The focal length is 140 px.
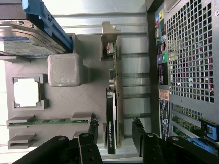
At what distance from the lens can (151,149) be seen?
8.3 centimetres

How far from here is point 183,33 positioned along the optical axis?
165mm

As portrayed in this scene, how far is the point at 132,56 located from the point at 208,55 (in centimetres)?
14.9

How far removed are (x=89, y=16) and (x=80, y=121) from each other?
0.199 m

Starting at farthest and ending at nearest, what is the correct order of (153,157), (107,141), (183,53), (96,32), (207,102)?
(96,32) → (107,141) → (183,53) → (207,102) → (153,157)

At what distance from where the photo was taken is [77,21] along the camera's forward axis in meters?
0.258

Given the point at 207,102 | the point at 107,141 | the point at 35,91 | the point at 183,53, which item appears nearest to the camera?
the point at 207,102

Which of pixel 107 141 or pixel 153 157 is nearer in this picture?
pixel 153 157

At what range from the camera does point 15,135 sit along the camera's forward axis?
0.253 metres

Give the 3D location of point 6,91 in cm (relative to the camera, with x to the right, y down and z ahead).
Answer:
(-19.4, 1.4, 25.1)

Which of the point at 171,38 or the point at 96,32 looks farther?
the point at 96,32

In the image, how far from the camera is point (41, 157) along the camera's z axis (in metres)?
0.078

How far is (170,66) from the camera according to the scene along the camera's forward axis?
0.655 feet

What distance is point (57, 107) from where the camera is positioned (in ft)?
0.838

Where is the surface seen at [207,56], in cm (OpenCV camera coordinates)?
(9.4, -2.6, 12.7)

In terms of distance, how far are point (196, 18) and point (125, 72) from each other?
0.146 metres

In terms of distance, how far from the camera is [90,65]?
0.256 metres

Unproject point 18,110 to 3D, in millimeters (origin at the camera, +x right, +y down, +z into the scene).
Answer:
(-163, 49, 241)

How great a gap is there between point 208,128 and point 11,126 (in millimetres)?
282

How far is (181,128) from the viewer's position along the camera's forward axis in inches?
8.10

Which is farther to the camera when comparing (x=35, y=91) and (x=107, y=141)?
(x=35, y=91)

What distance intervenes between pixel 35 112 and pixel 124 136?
0.177 metres

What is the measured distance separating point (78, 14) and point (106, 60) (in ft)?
0.343
